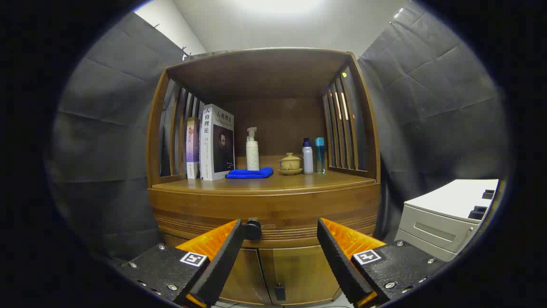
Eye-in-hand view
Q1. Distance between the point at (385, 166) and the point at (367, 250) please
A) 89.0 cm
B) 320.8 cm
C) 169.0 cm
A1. A)

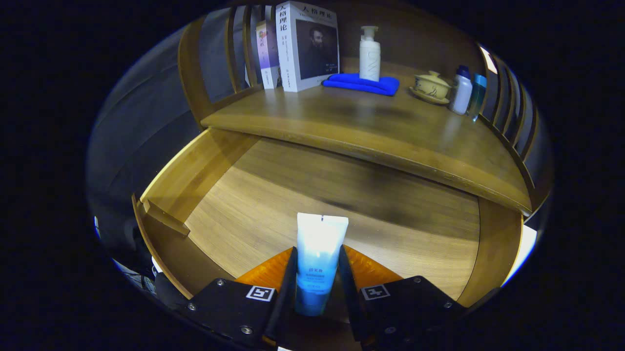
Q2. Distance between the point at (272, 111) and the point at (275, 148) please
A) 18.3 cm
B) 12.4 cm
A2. B)

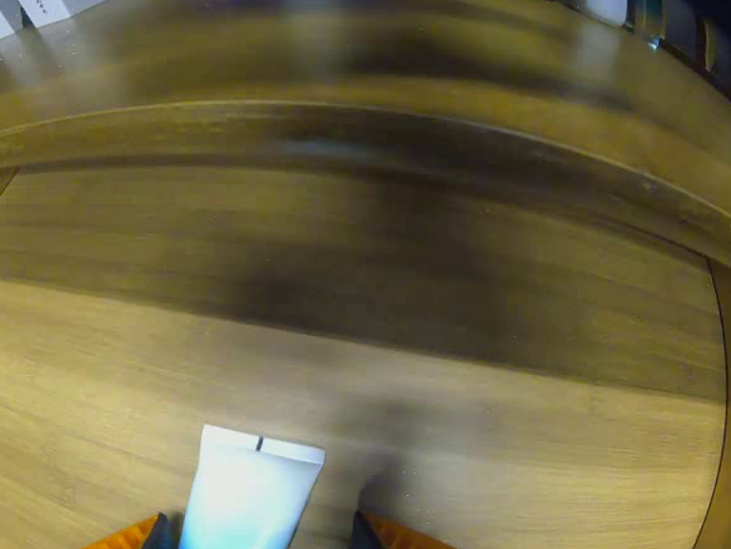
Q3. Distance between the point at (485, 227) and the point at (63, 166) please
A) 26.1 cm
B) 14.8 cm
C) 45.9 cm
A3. A)

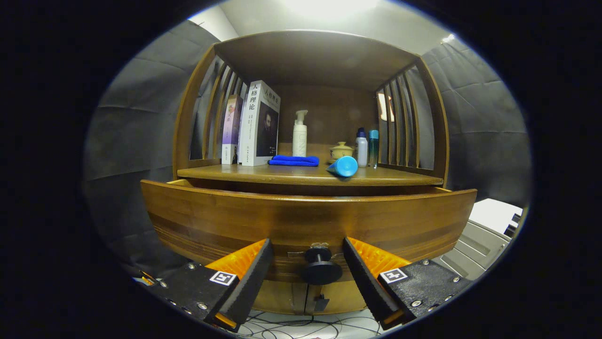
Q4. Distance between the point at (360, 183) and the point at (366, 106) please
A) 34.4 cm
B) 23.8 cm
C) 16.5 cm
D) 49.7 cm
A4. D)

